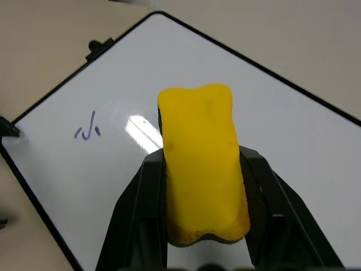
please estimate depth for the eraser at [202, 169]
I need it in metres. around 0.08 m
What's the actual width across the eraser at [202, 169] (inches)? around 1 in
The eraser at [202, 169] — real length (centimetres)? around 6 cm
